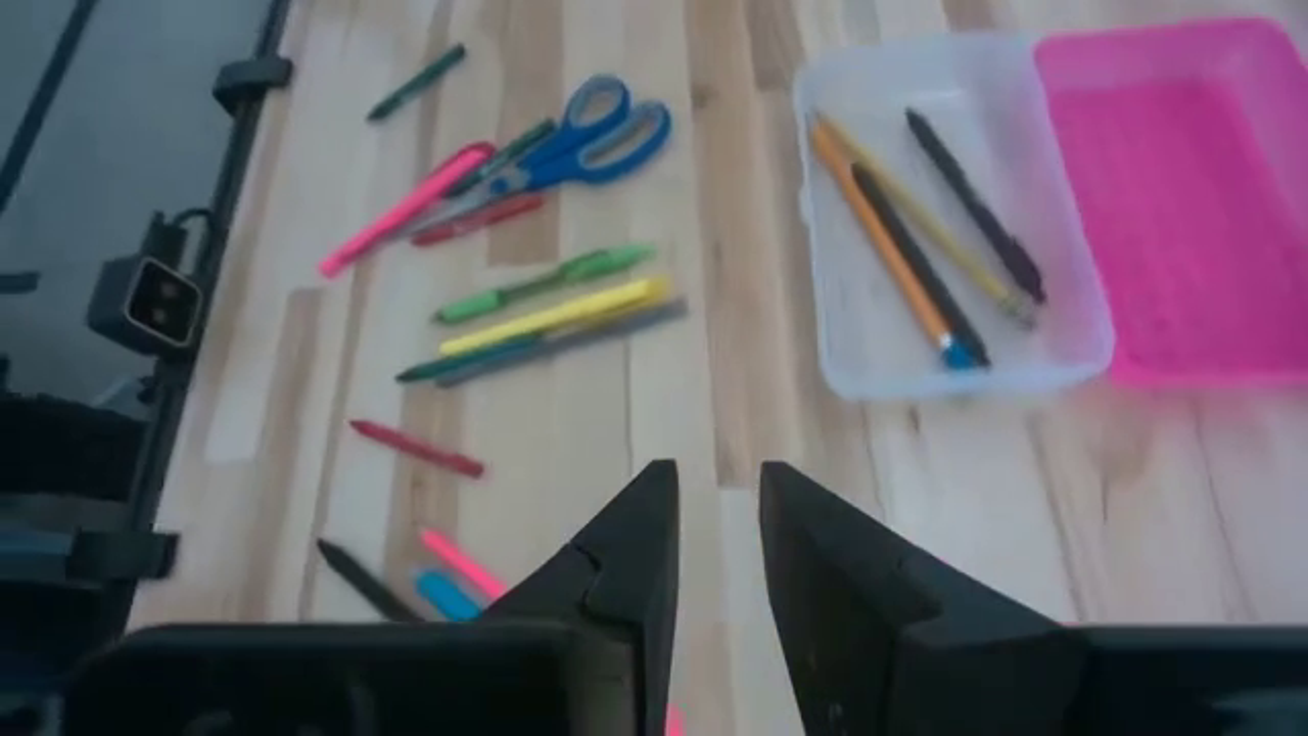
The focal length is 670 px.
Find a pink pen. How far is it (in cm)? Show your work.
Pixel: (475, 152)
Opposite edges: (323, 275), (487, 143)
Apparent size = √((487 - 323)² + (275 - 143)²) = 211 px
Actual size ≈ 13.6 cm
Distance from the camera = focal length · actual size / apparent size = 670 · 13.6 / 211 = 43.2 cm
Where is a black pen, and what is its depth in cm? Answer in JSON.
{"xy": [1010, 252], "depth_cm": 35.1}
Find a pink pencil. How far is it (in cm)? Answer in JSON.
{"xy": [442, 548], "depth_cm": 34.0}
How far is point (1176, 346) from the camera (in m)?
0.332
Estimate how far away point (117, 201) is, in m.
1.722
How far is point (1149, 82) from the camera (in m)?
0.394
